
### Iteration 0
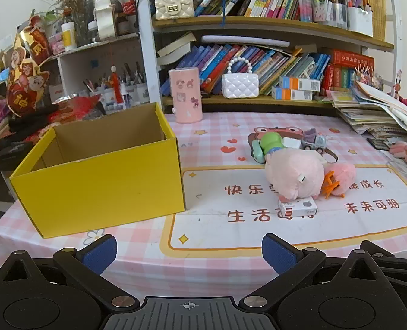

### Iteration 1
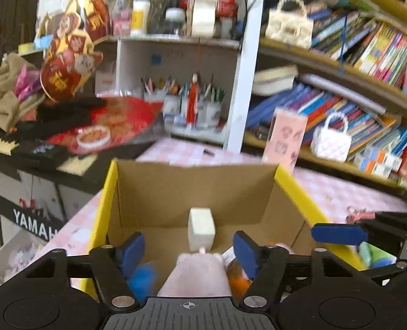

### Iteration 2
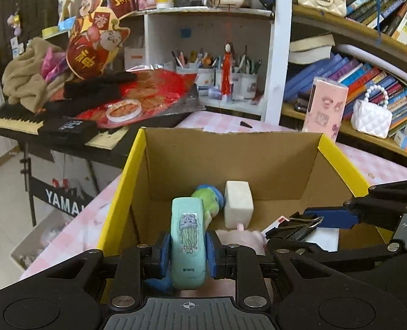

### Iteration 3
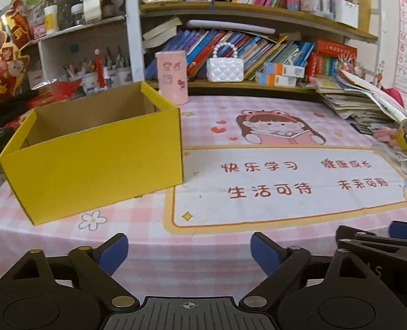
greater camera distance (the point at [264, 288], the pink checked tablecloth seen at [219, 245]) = the pink checked tablecloth seen at [219, 245]
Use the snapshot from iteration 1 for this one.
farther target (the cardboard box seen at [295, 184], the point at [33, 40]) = the point at [33, 40]
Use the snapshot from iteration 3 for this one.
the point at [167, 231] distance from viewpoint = 255mm
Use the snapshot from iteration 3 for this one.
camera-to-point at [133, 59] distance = 648mm
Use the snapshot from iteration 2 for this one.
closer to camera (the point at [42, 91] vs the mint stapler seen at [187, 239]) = the mint stapler seen at [187, 239]
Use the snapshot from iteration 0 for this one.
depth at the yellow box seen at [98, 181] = 266mm
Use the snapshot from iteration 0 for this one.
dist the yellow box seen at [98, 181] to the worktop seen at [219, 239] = 172mm
